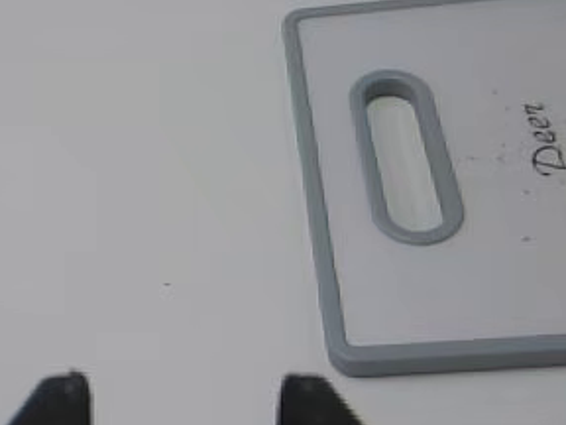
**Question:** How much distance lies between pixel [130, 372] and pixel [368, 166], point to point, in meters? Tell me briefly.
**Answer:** Between pixel [130, 372] and pixel [368, 166], the distance is 0.151 meters.

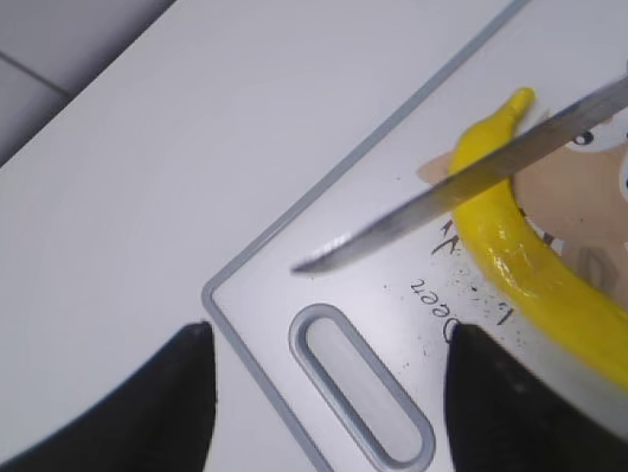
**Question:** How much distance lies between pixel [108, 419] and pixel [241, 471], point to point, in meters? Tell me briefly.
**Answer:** Between pixel [108, 419] and pixel [241, 471], the distance is 0.296 meters.

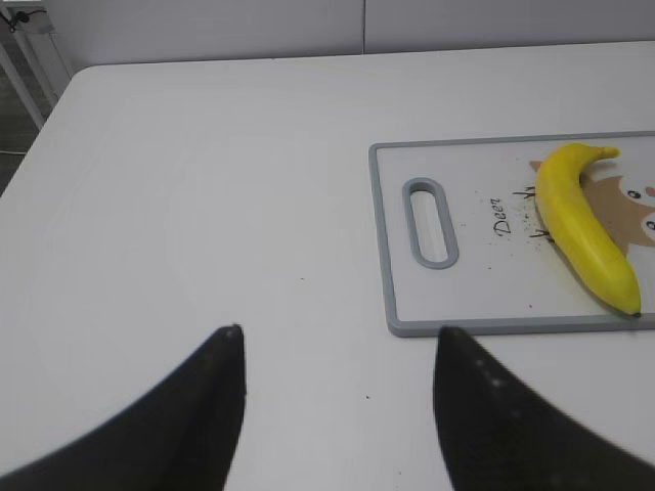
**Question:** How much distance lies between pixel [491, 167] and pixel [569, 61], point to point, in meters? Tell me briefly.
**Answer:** Between pixel [491, 167] and pixel [569, 61], the distance is 0.242 meters.

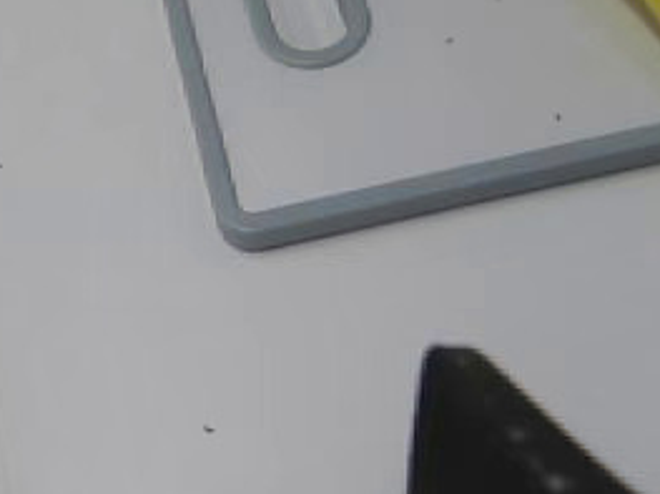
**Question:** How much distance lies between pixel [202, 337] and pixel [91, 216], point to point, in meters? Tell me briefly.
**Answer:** Between pixel [202, 337] and pixel [91, 216], the distance is 0.056 meters.

